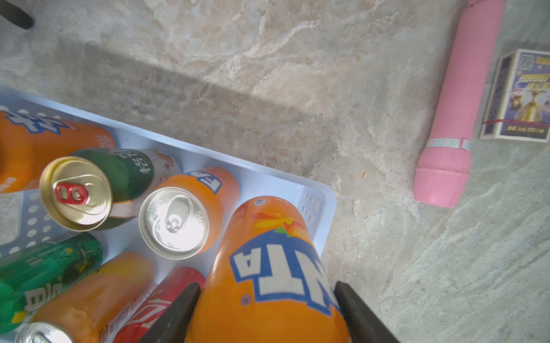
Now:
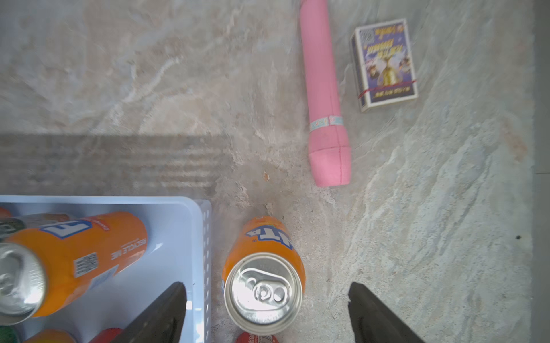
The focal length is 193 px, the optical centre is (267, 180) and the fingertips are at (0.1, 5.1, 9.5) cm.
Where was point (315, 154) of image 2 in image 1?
[430, 171]
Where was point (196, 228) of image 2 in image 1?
[326, 216]
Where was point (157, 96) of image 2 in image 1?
[280, 59]
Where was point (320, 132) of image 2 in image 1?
[446, 152]
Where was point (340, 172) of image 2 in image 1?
[452, 197]
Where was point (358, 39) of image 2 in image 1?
[515, 62]
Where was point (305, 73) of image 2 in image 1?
[443, 82]
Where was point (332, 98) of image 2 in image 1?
[472, 121]
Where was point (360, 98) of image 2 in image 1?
[486, 124]
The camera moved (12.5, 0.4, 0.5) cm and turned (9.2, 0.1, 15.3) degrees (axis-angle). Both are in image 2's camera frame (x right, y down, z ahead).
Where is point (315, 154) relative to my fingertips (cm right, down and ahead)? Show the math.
Match in image 1: (430, 171)
Lens distortion: small
Without the rotation = (430, 171) rotated by (-9.2, -0.1, -15.3) degrees = (423, 159)
Shift in x = 423 - 315 = 108 px
Pixels from centre = 423 - 267 = 156 px
Depth = (focal length * move right - pixels from centre * move ahead) / shift = (193 * 12.5 - 156 * 0.5) / 108 = (2412.5 - 78) / 108 = 2334.5 / 108 = 21.6 cm
Right of the camera ≈ 5.4 cm
Down from the camera ≈ -2.7 cm
Offset = (right, down, depth) - fingertips = (5.4, -2.7, 21.6) - (0.1, 5.1, 9.5) = (5.3, -7.8, 12.1) cm
Between the fingers? no
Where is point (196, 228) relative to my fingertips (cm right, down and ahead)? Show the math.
Match in image 1: (326, 216)
Lens distortion: small
Without the rotation = (326, 216) rotated by (-9.2, -0.1, -15.3) degrees = (340, 231)
Shift in x = 340 - 196 = 144 px
Pixels from centre = 340 - 267 = 73 px
Depth = (focal length * move right - pixels from centre * move ahead) / shift = (193 * 12.5 - 73 * 0.5) / 144 = (2412.5 - 36.5) / 144 = 2376 / 144 = 16.5 cm
Right of the camera ≈ -6.1 cm
Down from the camera ≈ 3.8 cm
Offset = (right, down, depth) - fingertips = (-6.1, 3.8, 16.5) - (0.1, 5.1, 9.5) = (-6.2, -1.3, 7.0) cm
Between the fingers? no
